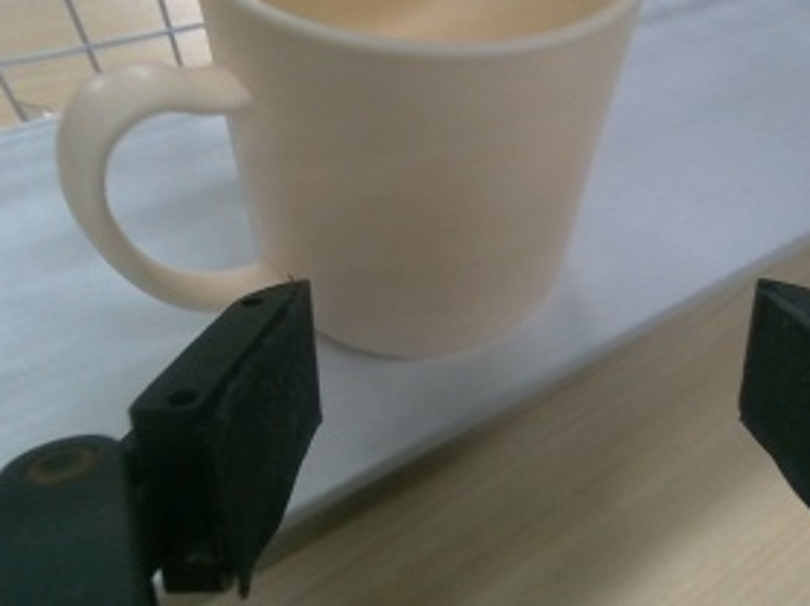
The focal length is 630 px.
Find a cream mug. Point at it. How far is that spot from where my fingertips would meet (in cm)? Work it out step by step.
Where the fingertips would meet: pixel (521, 323), depth ~ 11.4 cm
Cream mug: pixel (419, 50), depth ~ 9.0 cm
Forward = object depth - fingertip depth = 9.0 - 11.4 = -2.4 cm
Right of the fingertips ~ -1.6 cm
Down from the fingertips ~ -4.1 cm
Total distance = sqrt(forward**2 + right**2 + down**2) = sqrt((-2.4)**2 + (-1.6)**2 + (-4.1)**2) = 5.0 cm
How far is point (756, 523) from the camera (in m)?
0.163
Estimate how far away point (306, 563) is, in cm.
14.6
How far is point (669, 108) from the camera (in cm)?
23.8
